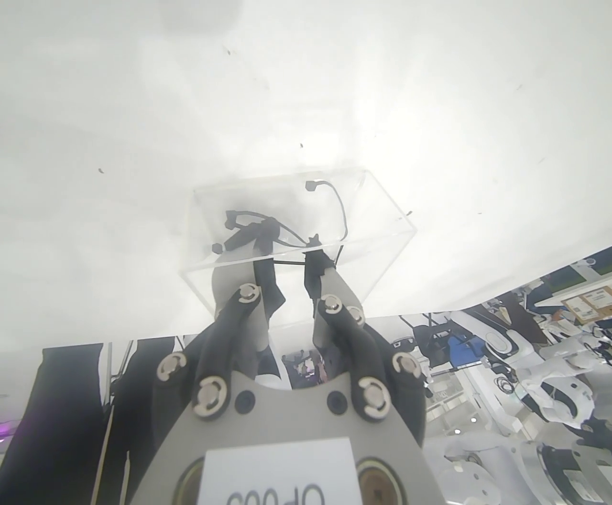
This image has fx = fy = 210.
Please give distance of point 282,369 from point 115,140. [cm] Close to 63.4 centimeters.
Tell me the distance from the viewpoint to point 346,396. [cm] 6.2 centimeters or so.
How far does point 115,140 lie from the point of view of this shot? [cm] 7.5 centimeters.
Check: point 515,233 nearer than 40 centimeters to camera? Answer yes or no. yes
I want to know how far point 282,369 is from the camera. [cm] About 59.0 centimeters from the camera.
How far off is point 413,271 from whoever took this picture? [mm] Looks like 250 millimeters.
